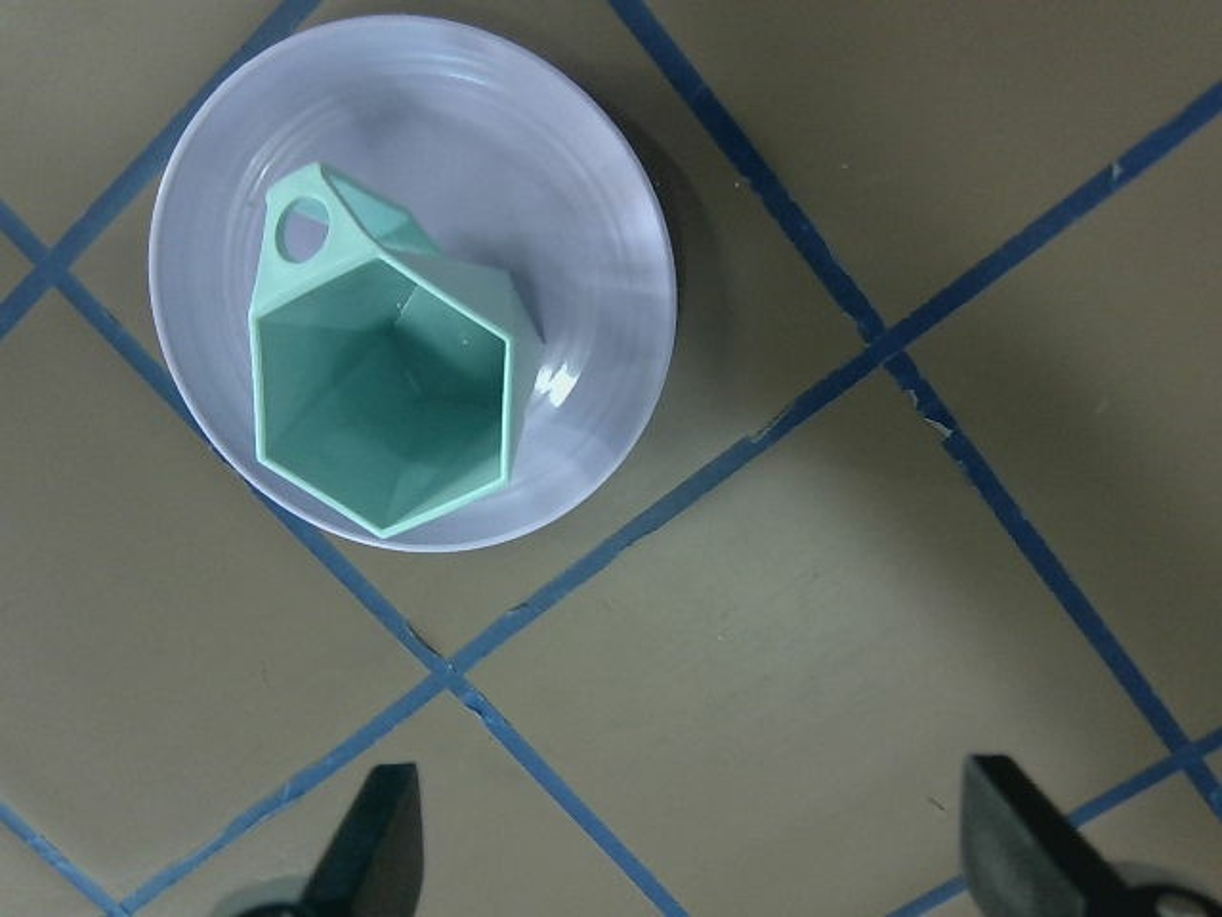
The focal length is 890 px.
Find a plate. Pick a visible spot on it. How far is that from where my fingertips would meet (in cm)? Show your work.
Where the fingertips would meet: pixel (684, 779), depth ≈ 16.0 cm
Plate: pixel (464, 128), depth ≈ 33.2 cm
Ahead = object depth - fingertip depth = 33.2 - 16.0 = 17.2 cm
Right of the fingertips ≈ -6.9 cm
Down from the fingertips ≈ -18.2 cm
Total distance = √(ahead² + right² + down²) = √(17.2² + (-6.9)² + (-18.2)²) = 26.0 cm
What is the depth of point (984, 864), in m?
0.136
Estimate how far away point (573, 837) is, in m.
0.436
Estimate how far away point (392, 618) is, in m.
0.405
